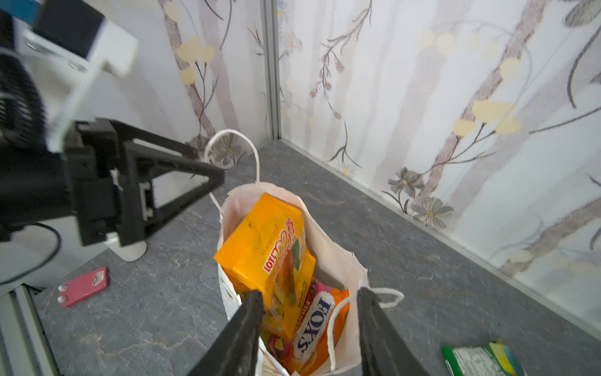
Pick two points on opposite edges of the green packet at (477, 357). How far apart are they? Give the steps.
Real size ≈ 12.7 cm
Edges: (444, 357), (514, 357)
Size in pixels = 514 − 444 = 70 px
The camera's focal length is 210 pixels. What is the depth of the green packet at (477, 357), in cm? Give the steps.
Distance = focal length × real size ÷ size in pixels = 210 × 12.7 ÷ 70 = 38.1 cm
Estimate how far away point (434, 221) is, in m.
0.61
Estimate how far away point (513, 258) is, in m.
0.53
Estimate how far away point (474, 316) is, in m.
0.47
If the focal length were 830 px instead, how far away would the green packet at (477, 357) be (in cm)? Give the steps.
Distance = focal length × real size ÷ size in pixels = 830 × 12.7 ÷ 70 = 150.6 cm
